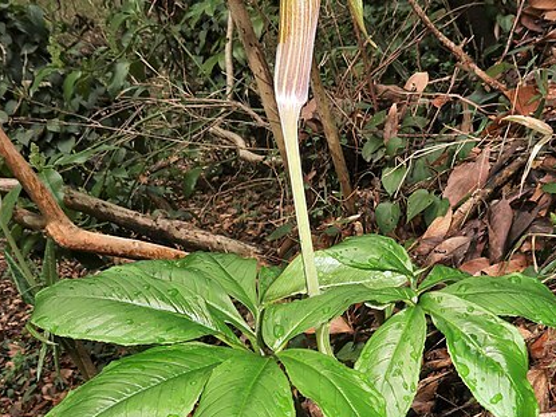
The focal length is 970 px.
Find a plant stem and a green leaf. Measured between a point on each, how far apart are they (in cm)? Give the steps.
Plant stem: pixel (299, 193), depth ≈ 56.7 cm
Green leaf: pixel (133, 307), depth ≈ 60.4 cm
Difference across the image ≈ 12.3 cm
Depth difference = 60.4 − 56.7 = 3.7 cm
Distance = √(difference across the image² + depth difference²) = √(12.3² + 3.7²) = 12.8 cm
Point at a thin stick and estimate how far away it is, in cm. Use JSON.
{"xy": [332, 140], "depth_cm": 127.6}
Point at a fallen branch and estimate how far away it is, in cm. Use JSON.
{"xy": [135, 224], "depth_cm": 130.3}
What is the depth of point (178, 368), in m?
0.565
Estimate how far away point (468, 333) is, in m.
0.587
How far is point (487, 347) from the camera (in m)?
0.580
